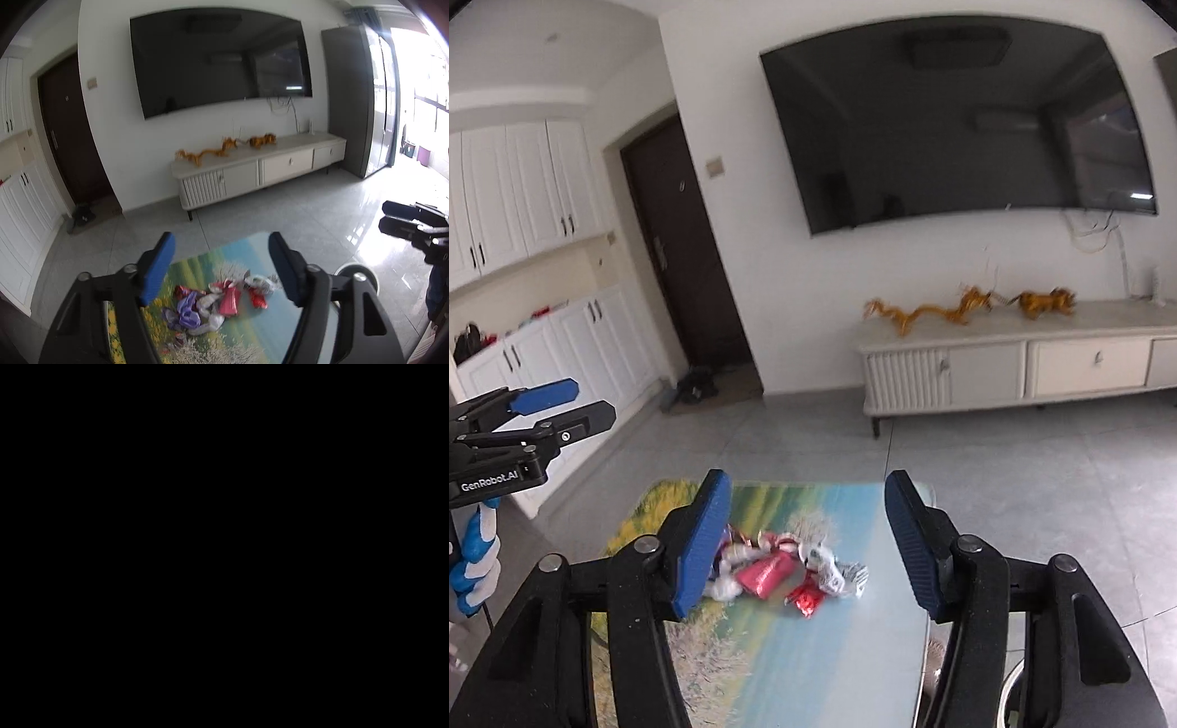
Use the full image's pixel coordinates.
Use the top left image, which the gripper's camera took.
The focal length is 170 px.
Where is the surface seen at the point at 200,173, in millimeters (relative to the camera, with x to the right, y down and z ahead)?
(-152, -103, 1181)

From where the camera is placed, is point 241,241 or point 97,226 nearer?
point 241,241

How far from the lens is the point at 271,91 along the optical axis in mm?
1288

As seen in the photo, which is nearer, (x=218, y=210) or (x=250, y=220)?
(x=250, y=220)

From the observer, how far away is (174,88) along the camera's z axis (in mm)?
1044

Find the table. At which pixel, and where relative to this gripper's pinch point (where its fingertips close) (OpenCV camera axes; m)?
(253, 333), offset (0.070, 0.294, 0.152)

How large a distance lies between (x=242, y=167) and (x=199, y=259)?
2.921ft

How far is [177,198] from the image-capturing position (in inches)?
61.53

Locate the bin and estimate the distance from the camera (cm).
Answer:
[352, 270], 53.6 cm

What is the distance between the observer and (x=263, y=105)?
1.387m

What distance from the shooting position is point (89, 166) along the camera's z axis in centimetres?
167.0

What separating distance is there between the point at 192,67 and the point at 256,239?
1.194 meters

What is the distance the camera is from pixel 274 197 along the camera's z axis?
1.475 meters

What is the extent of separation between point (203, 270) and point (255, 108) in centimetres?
136.3

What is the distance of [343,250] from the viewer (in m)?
0.863

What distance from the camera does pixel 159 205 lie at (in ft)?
5.002

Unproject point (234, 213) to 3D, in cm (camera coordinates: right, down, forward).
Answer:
(10.2, 20.1, 136.8)

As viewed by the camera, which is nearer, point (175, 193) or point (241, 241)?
point (241, 241)

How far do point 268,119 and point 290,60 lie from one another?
0.653 meters
